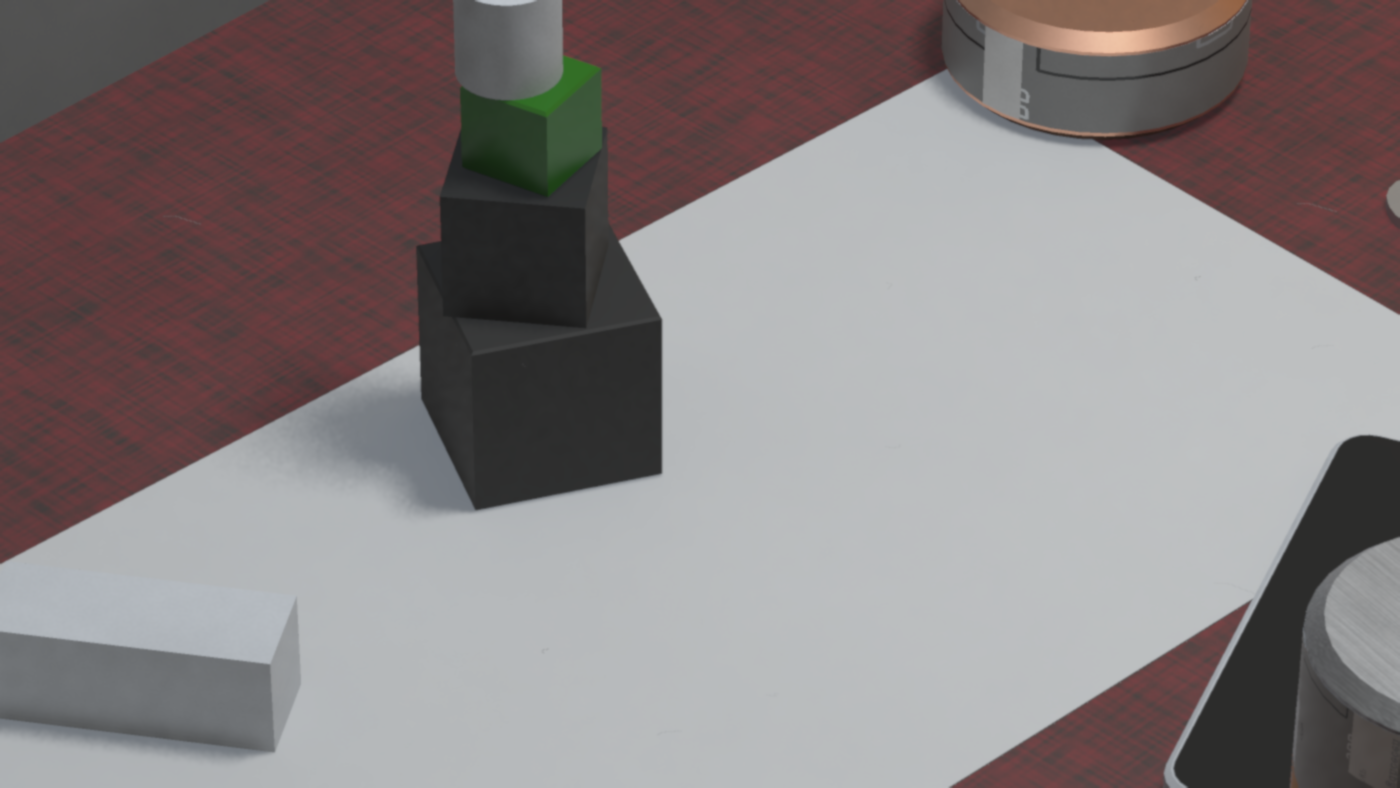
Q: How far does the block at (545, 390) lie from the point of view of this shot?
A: 4.6 feet.
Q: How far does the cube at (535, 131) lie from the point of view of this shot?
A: 4.5 feet.
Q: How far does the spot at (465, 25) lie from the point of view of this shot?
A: 4.4 feet.
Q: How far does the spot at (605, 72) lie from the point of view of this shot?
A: 5.2 feet.
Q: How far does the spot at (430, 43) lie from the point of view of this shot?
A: 5.2 feet.
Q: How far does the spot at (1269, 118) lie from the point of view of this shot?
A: 5.1 feet.
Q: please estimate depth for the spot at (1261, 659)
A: 4.4 feet.
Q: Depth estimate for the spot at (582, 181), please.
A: 4.5 feet.
